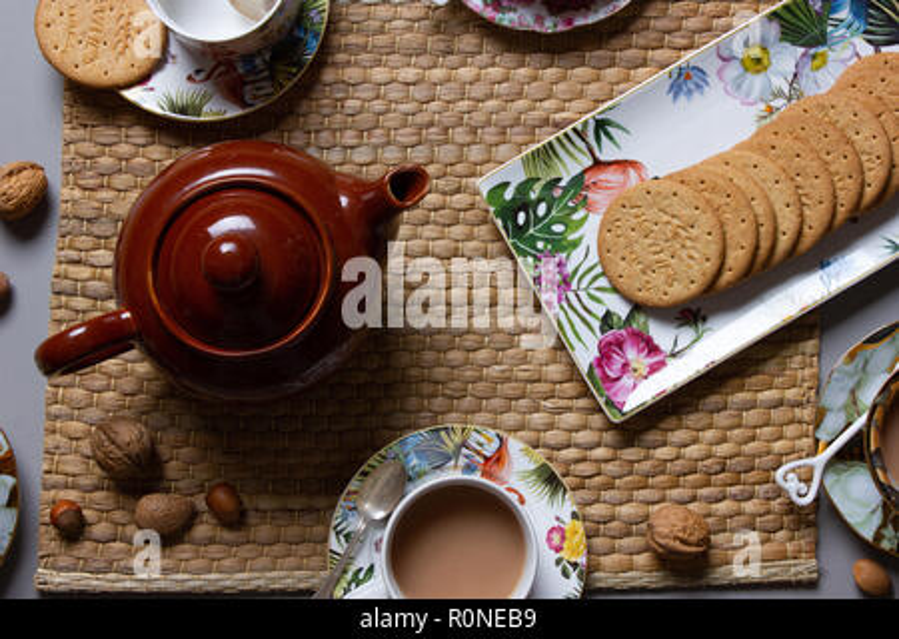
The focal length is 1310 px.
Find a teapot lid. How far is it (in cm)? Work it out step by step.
Pixel: (240, 270)
Edges: (158, 306), (320, 234)
Apparent size = √((320 − 158)² + (306 − 234)²) = 177 px
True size ≈ 9.1 cm
Distance from the camera = focal length × true size / apparent size = 1310 × 9.1 / 177 = 67.4 cm
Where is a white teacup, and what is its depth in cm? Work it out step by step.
Pixel: (480, 486)
Edges: (388, 528), (536, 538)
Apparent size = √((536 − 388)² + (538 − 528)²) = 148 px
True size ≈ 8.7 cm
Distance from the camera = focal length × true size / apparent size = 1310 × 8.7 / 148 = 77.0 cm
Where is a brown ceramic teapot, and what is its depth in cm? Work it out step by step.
Pixel: (240, 270)
Edges: (48, 374), (424, 170)
Apparent size = √((424 − 48)² + (374 − 170)²) = 428 px
True size ≈ 22.2 cm
Distance from the camera = focal length × true size / apparent size = 1310 × 22.2 / 428 = 67.9 cm
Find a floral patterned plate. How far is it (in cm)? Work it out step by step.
Pixel: (484, 466)
Edges: (340, 500), (576, 510)
Apparent size = √((576 − 340)² + (510 − 500)²) = 236 px
True size ≈ 14.4 cm
Distance from the camera = focal length × true size / apparent size = 1310 × 14.4 / 236 = 79.9 cm
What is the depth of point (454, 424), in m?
0.810
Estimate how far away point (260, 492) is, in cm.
81.1
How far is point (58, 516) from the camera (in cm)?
79.7
